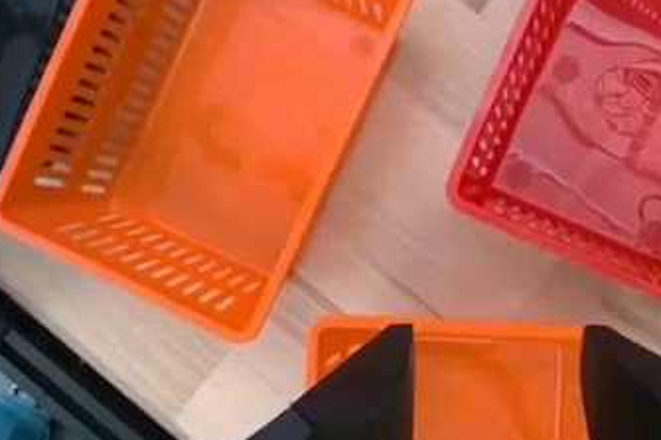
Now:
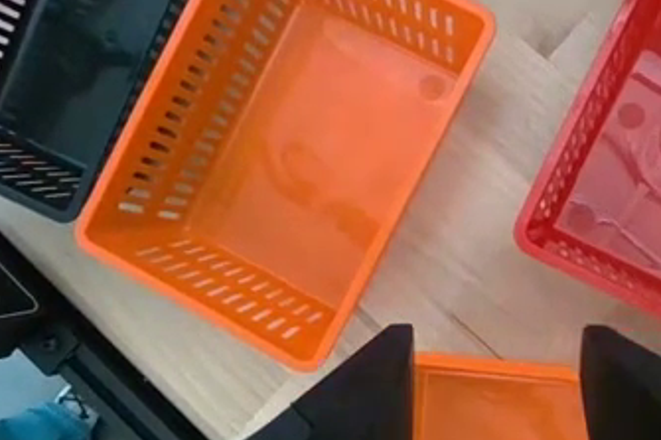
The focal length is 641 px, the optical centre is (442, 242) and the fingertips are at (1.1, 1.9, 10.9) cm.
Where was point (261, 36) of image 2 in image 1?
out of view
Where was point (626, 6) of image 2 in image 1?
out of view
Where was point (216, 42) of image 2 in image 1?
[129, 4]
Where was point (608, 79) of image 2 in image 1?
[539, 32]
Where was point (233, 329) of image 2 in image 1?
[163, 303]
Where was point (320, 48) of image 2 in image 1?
[244, 7]
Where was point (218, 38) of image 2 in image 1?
out of view
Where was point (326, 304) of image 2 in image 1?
[261, 273]
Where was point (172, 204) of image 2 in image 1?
[96, 177]
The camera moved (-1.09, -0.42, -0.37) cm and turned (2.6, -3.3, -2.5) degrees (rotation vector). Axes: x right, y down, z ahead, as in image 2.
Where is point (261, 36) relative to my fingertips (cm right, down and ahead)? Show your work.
In image 1: out of view, so can't triangulate
Depth ≈ 28.9 cm
Right of the camera = (x - centre x) · depth / focal length = (261 - 442) · 28.9 / 641 = -8.2 cm
Down from the camera = (y - centre y) · depth / focal length = (36 - 242) · 28.9 / 641 = -9.3 cm
Offset = (right, down, depth) - fingertips = (-8.2, -9.3, 28.9) - (1.1, 1.9, 10.9) = (-9.3, -11.2, 18.0) cm
If I closed now, would that point be between the fingertips? no
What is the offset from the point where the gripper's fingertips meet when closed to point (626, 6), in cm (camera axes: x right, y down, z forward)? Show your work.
In image 1: out of view, so can't triangulate
Depth ≈ 22.7 cm
Right of the camera = (x - centre x) · depth / focal length = (626 - 442) · 22.7 / 641 = 6.5 cm
Down from the camera = (y - centre y) · depth / focal length = (6 - 242) · 22.7 / 641 = -8.4 cm
Offset = (right, down, depth) - fingertips = (6.5, -8.4, 22.7) - (1.1, 1.9, 10.9) = (5.4, -10.3, 11.8) cm
If I closed now, would that point be between the fingertips? no
